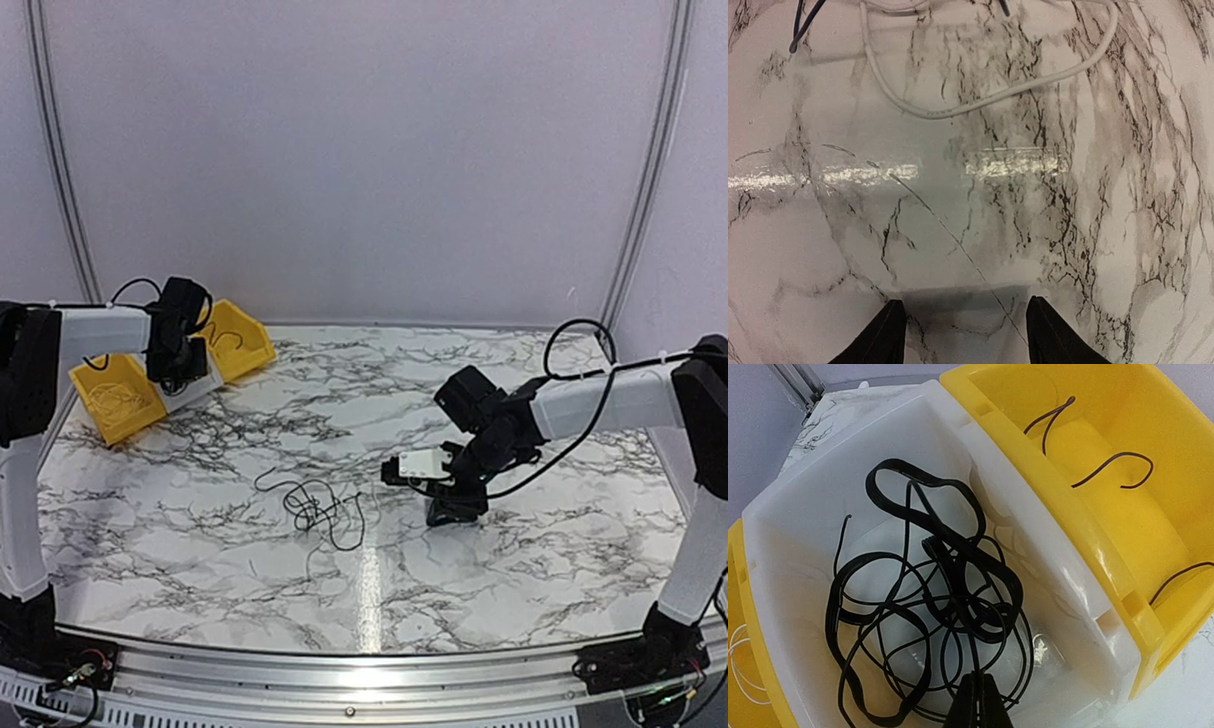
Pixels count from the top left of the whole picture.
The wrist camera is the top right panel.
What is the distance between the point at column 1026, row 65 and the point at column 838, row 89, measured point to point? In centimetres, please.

About 7.3 centimetres.

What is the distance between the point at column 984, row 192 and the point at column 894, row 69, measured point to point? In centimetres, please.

About 5.7 centimetres.

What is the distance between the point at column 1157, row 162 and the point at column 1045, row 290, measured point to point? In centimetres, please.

About 8.0 centimetres.

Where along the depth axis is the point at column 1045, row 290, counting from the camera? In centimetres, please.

About 10.0 centimetres.

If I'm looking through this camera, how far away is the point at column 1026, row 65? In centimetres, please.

About 9.4 centimetres.

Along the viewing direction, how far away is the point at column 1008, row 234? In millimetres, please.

About 97 millimetres.

